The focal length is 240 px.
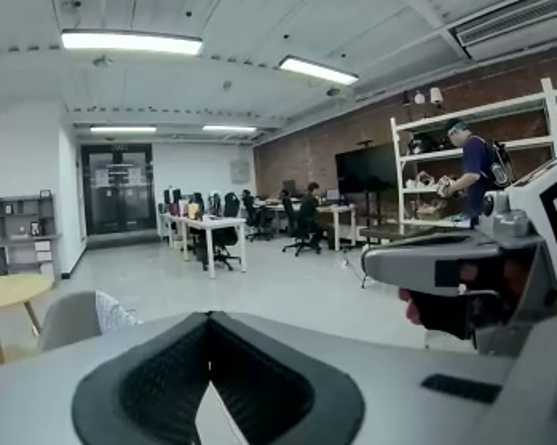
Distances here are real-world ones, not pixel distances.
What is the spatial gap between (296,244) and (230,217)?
1.35 meters

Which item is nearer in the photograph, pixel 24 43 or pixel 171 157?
pixel 24 43

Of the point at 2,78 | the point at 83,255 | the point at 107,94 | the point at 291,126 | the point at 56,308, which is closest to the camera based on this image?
the point at 56,308

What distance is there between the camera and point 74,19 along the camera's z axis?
116.0cm

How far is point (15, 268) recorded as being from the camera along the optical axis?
2.09m

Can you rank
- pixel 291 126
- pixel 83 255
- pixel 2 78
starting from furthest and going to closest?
pixel 291 126
pixel 83 255
pixel 2 78

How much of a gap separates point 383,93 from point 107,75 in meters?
4.28

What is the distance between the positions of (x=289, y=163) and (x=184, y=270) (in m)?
3.26

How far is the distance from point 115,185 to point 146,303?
3.12 m

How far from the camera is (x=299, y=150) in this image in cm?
536.7

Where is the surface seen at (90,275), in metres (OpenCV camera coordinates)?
(-2.730, 0.893, 2.870)

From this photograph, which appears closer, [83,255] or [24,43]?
[24,43]

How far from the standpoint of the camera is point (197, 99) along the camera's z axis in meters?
3.74

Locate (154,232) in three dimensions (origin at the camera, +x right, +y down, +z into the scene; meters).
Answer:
(-2.602, 0.257, 4.664)

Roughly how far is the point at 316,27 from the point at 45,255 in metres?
4.32

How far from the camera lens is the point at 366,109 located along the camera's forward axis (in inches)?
162.88

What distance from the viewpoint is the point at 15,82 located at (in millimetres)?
1511

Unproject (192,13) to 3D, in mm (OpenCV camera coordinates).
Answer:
(-664, -1929, 1636)

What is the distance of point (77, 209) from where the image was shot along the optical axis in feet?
11.73

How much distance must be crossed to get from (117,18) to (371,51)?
3.07 meters

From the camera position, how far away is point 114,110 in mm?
3341

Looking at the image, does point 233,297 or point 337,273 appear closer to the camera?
point 233,297

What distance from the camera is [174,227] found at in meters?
4.99
